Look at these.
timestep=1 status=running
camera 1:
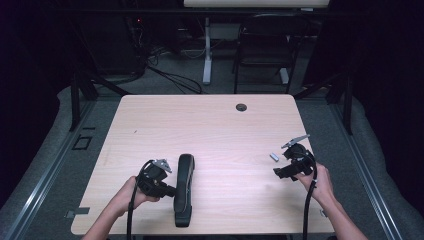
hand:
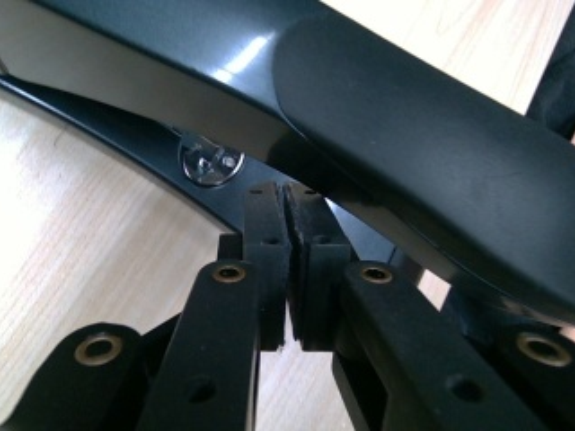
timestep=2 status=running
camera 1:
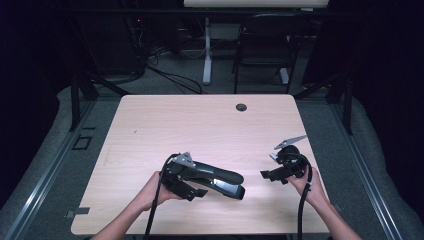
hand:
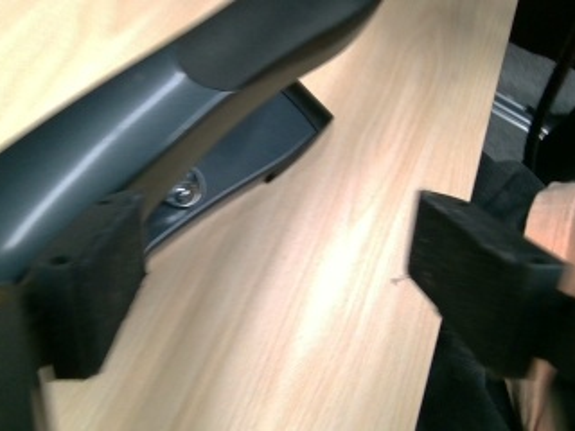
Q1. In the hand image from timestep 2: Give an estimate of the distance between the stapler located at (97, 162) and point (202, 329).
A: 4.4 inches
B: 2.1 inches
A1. A: 4.4 inches

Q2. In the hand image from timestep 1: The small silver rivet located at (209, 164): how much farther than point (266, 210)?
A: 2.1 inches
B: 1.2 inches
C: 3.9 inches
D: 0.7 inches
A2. A: 2.1 inches

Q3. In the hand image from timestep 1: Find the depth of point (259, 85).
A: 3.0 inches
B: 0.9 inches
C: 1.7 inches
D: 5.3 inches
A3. A: 3.0 inches

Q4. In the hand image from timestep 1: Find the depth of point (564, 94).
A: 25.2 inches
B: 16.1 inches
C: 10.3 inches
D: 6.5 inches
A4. C: 10.3 inches

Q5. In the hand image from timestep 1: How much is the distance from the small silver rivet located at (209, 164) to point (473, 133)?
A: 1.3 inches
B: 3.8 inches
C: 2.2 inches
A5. B: 3.8 inches

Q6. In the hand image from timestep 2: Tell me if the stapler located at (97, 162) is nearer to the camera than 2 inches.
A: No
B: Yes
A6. A: No

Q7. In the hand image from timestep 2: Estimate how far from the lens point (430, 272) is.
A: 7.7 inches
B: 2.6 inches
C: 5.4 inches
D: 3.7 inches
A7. D: 3.7 inches

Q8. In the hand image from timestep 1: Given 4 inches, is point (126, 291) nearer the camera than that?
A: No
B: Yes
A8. A: No

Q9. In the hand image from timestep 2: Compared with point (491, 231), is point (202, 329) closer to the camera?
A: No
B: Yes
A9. A: No

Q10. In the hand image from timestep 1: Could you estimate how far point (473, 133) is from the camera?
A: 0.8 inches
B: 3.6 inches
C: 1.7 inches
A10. B: 3.6 inches

